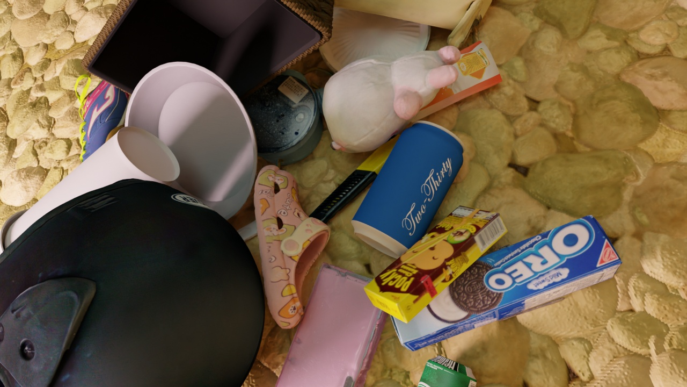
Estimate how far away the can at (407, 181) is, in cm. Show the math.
Edge pixels: (445, 128), (376, 249)
True size parallel to the image plane: about 15.9 cm
Size in pixels = sqrt((445 - 376)^2 + (249 - 128)^2) = 139 px
Focal length: about 490 px
Depth = focal length * true size / size in pixels = 490 * 15.9 / 139 = 56.1 cm
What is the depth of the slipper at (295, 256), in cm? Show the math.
Edge pixels: (272, 164), (291, 328)
True size parallel to the image plane: about 18.8 cm
Size in pixels = sqrt((291 - 272)^2 + (328 - 164)^2) = 165 px
Depth = focal length * true size / size in pixels = 490 * 18.8 / 165 = 55.8 cm
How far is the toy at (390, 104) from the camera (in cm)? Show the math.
Edge pixels: (322, 98), (457, 77)
True size parallel to the image plane: about 16.2 cm
Size in pixels = sqrt((457 - 322)^2 + (98 - 77)^2) = 137 px
Depth = focal length * true size / size in pixels = 490 * 16.2 / 137 = 57.9 cm
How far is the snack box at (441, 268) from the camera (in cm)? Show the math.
Edge pixels: (380, 309), (490, 211)
True size parallel to the image plane: about 15.0 cm
Size in pixels = sqrt((490 - 380)^2 + (309 - 211)^2) = 147 px
Depth = focal length * true size / size in pixels = 490 * 15.0 / 147 = 50.0 cm
